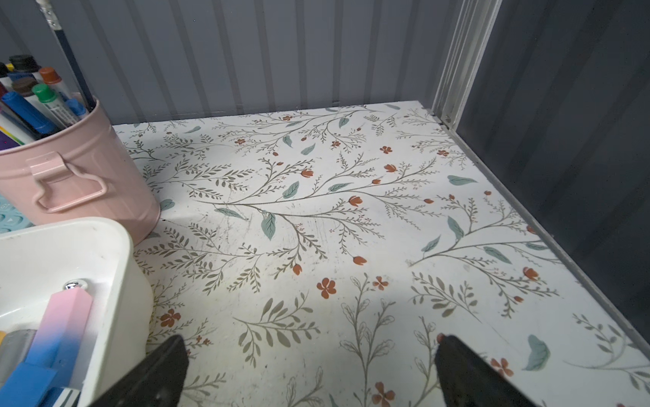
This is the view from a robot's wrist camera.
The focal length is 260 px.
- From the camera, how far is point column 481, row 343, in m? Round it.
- 0.19m
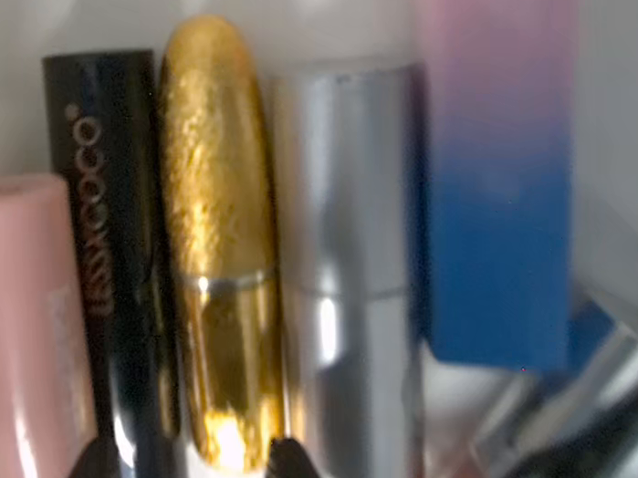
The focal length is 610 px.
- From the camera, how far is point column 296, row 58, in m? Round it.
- 0.11m
